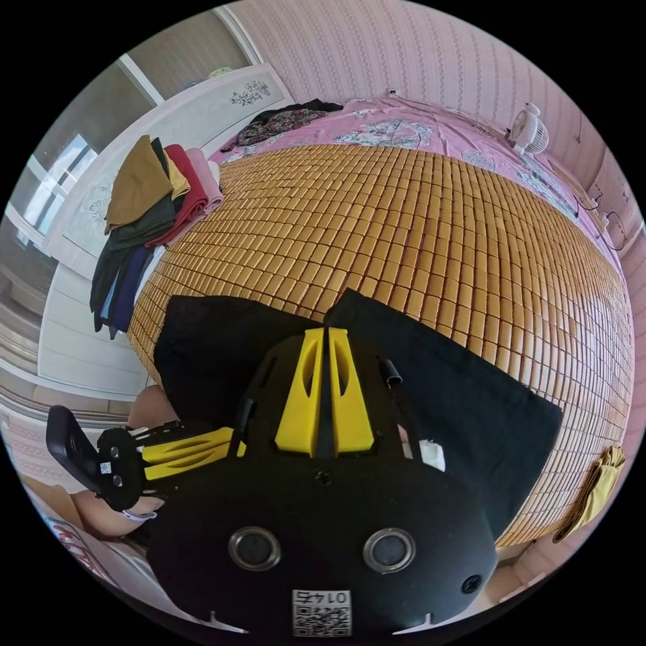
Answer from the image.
measured depth of point (193, 216) ... 455 mm
greater camera distance (point (311, 240), point (183, 287)) ... Point (183, 287)
range point (223, 221) to point (387, 251) ... 476 mm
measured depth of point (328, 200) ... 384 mm
